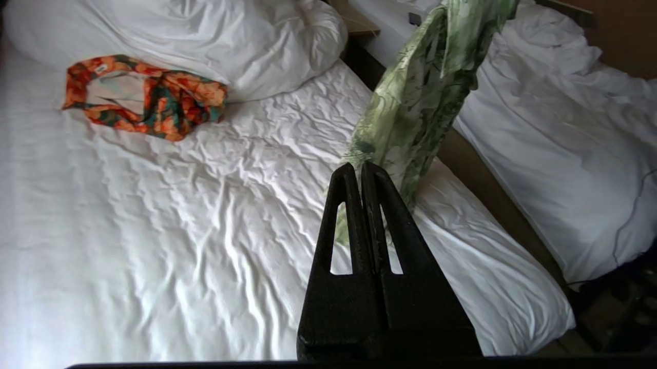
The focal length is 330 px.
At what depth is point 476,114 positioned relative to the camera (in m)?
1.489

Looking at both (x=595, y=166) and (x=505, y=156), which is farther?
(x=505, y=156)

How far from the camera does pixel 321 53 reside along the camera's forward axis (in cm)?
126.2

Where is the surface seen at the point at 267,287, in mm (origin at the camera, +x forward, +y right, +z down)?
(716, -133, 213)

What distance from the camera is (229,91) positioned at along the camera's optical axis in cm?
106.6

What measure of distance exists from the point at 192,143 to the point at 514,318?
966 mm

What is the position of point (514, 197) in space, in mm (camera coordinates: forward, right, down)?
(1471, 833, 34)

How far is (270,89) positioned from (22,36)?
75.0cm

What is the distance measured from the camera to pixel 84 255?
68.6 cm

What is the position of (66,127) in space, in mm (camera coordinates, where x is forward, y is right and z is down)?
(905, -725, -172)

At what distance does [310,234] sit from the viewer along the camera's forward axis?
82.2cm

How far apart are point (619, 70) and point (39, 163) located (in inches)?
90.33

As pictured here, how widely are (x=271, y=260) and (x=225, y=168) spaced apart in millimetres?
317

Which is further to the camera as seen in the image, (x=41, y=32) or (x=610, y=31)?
(x=610, y=31)

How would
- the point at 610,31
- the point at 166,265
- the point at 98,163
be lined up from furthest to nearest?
the point at 610,31
the point at 98,163
the point at 166,265

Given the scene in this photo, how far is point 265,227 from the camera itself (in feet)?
2.677

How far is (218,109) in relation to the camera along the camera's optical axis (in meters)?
0.995

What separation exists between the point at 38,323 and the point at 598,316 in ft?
6.520

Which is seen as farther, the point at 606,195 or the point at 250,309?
the point at 606,195

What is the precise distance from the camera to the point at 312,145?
40.93 inches

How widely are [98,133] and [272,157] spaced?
486 mm

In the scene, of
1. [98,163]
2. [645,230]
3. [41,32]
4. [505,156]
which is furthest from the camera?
[505,156]

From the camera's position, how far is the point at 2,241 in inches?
26.67
